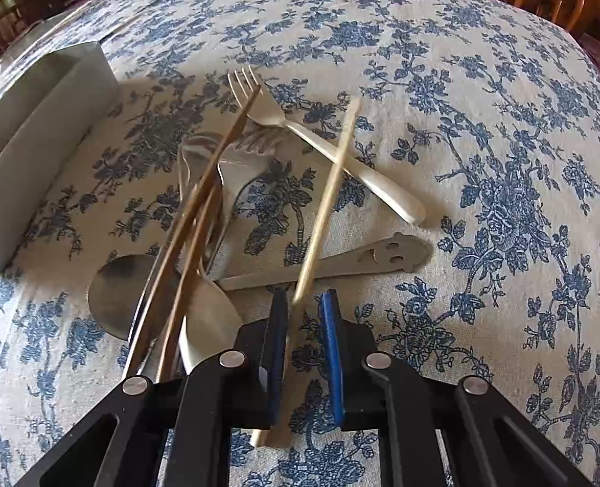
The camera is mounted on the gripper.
### 30 centimetres: is the light bamboo chopstick @ (332,179) farther than that from the camera? Return a boolean.
false

### how far is the surface at (461,240) from the light bamboo chopstick @ (332,179) in real life
[centimetres] A rough figure will do. Say it as you would aloud.
seven centimetres

### What distance separates the surface at (253,282) from the camera in centimetres? A rough figure will do. Say it as you would aloud.
fourteen centimetres

### Find the real distance, not the image one, between the surface at (302,102) and the surface at (156,167). [centimetres] A rough figure will do. Say it as you would aloud.
eleven centimetres

### More than 10 centimetres between the camera and the surface at (269,301)? Return a boolean.
true

### Distance of the surface at (53,330) from the lens in centimetres? A rough figure will do. Say it as you would aloud.
thirteen centimetres

